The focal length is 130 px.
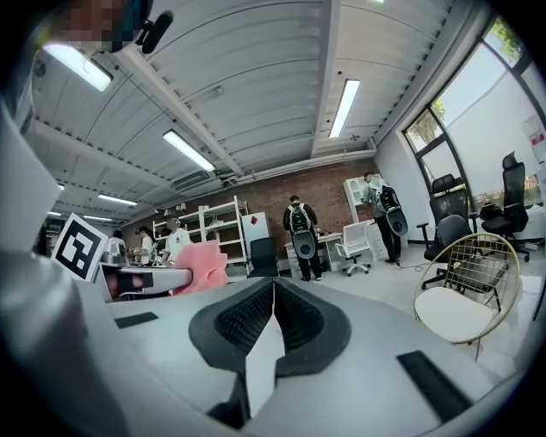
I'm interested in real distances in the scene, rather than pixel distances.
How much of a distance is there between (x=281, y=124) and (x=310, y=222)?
5.860 feet

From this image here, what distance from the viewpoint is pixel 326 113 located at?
1.783 metres

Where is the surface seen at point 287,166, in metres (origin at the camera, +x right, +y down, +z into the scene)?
(0.322, -1.172, 2.819)

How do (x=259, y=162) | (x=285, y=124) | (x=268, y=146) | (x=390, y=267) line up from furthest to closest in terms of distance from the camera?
(x=259, y=162) > (x=268, y=146) > (x=285, y=124) > (x=390, y=267)

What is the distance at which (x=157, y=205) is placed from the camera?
3.770 meters

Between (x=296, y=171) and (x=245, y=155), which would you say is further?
(x=296, y=171)

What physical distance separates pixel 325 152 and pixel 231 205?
8.926 ft

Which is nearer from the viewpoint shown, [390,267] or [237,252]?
[390,267]

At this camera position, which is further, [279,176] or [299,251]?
[279,176]

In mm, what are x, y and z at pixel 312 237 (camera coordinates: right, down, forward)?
(628, 307, 2036)

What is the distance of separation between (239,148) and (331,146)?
85.53 inches

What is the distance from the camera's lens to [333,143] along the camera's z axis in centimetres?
268.8

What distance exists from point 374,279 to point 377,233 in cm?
106.5

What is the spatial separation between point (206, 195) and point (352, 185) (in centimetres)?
385.1

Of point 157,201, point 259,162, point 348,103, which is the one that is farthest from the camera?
point 157,201

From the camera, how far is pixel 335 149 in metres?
2.957

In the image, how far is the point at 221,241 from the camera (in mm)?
3247

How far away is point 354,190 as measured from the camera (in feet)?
8.618

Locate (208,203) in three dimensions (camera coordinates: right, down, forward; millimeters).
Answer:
(-1842, -411, 3518)

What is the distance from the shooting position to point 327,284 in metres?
1.860

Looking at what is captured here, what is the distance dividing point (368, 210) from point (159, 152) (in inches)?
181.87

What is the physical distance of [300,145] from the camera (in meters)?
2.664

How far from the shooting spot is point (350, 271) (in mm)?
1923
